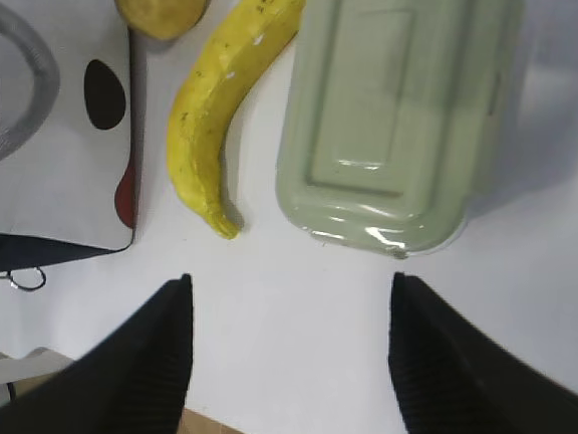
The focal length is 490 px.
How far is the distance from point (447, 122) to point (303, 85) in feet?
0.252

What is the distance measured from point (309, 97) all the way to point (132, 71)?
0.810ft

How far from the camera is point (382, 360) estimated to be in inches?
10.94

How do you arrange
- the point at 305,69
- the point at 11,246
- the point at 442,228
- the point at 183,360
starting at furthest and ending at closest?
the point at 11,246 > the point at 305,69 > the point at 442,228 > the point at 183,360

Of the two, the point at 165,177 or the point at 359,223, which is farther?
the point at 165,177

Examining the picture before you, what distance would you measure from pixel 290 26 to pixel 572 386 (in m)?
0.247

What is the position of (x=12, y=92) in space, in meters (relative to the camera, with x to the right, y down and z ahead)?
(-0.168, -0.075, 0.301)

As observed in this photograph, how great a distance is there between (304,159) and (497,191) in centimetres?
9.7

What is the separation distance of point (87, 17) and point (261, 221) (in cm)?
21.4

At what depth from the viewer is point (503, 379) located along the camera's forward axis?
0.076 metres

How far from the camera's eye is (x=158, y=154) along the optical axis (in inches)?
15.95

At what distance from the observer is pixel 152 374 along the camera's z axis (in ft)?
0.294

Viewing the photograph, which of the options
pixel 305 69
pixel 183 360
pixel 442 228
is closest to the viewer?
pixel 183 360

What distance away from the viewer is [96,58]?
1.251ft

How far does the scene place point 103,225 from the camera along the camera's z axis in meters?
0.393

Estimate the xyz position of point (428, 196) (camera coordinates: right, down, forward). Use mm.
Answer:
(58, -9, 205)

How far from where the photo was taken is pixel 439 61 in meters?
0.205

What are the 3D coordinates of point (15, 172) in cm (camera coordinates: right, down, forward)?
(-18.4, -3.0, 33.6)

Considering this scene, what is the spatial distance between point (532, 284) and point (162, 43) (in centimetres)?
33.2

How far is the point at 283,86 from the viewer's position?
32.9 centimetres

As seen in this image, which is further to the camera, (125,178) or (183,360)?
(125,178)

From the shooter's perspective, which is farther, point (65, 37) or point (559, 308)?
point (65, 37)

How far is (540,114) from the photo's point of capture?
0.774ft
